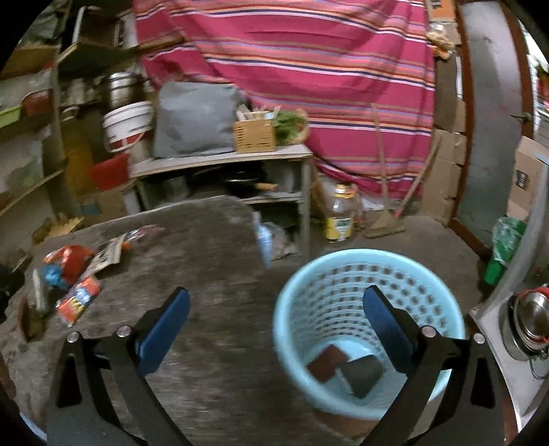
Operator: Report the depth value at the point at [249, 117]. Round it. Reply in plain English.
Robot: The depth of the point at [249, 117] is 76 centimetres.
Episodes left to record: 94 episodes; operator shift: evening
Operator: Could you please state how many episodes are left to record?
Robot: 94 episodes
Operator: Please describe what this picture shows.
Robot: The picture shows a cluttered room in which dark gripper fingers extend over a dark surface holding a light blue basin and some small items, with a striped pink and red cloth hanging behind a table.
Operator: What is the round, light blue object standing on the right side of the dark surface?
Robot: It is a large plastic basin.
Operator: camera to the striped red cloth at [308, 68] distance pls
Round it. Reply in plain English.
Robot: The striped red cloth at [308, 68] lies at roughly 90 centimetres from the camera.
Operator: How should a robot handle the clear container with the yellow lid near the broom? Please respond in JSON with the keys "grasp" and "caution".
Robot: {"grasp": "Hold it gently around the sides and keep it upright.", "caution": "Do not lift it by the lid, which may come loose."}
